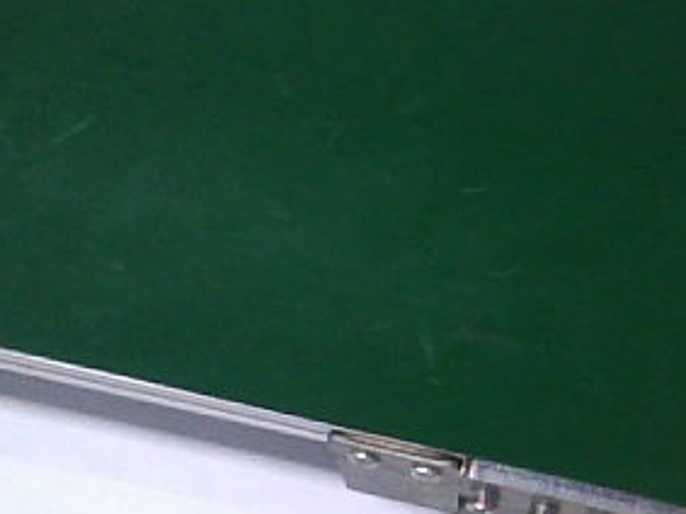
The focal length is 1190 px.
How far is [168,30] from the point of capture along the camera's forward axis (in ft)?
1.067

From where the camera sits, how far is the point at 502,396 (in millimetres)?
285

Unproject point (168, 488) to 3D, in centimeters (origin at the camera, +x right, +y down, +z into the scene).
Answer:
(-5.2, 6.9, 35.5)

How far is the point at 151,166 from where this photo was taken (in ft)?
1.024

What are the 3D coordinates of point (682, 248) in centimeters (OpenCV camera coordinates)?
(8.4, -0.2, 29.5)

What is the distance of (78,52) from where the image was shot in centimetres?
32.5

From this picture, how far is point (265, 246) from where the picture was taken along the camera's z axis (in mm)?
302

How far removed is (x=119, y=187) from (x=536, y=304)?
0.111 meters

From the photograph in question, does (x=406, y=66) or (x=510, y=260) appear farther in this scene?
(x=406, y=66)

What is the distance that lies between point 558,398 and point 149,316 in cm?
10.3

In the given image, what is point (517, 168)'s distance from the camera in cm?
30.5

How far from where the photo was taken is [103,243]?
30.6 centimetres

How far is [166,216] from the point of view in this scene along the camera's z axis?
307 millimetres

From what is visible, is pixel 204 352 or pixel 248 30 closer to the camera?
pixel 204 352

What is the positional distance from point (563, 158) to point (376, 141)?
0.158ft

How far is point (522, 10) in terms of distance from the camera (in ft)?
1.050

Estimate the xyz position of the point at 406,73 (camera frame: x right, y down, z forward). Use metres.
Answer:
(0.017, -0.048, 0.316)

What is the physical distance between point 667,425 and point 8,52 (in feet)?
0.646

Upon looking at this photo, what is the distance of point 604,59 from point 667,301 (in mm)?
68

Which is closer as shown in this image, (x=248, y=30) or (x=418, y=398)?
(x=418, y=398)
